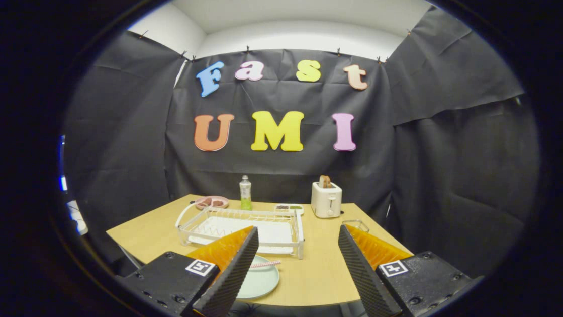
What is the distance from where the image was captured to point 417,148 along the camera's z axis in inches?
28.07

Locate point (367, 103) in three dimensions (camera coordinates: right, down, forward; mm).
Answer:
(615, -479, 1009)

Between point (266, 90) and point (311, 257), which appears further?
point (266, 90)

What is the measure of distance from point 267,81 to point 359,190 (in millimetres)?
1131

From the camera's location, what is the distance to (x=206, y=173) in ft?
3.551

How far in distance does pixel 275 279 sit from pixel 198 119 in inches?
48.30

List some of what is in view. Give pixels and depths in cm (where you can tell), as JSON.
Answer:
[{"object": "pink divided dish", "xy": [211, 202], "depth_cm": 90.1}, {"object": "wooden table", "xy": [317, 271], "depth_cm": 31.5}, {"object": "pink striped handle", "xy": [265, 264], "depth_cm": 34.8}, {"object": "white wire dish rack", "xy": [242, 226]}, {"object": "small clear basket", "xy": [355, 225]}, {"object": "white toaster", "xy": [326, 199], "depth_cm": 73.0}]

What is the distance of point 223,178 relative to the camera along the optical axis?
1081mm

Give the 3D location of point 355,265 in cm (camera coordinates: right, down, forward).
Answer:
(4.6, 8.3, 7.6)

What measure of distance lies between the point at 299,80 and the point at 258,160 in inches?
28.88

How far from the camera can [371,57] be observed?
101.8 centimetres

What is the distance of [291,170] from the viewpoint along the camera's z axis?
3.481 feet

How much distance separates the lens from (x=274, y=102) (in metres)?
1.080

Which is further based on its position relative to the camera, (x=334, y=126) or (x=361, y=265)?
(x=334, y=126)

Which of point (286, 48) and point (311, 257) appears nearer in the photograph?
point (311, 257)

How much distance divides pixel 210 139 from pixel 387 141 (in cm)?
129.5

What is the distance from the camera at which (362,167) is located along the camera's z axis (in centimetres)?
104.2

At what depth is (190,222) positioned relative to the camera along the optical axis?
531 millimetres
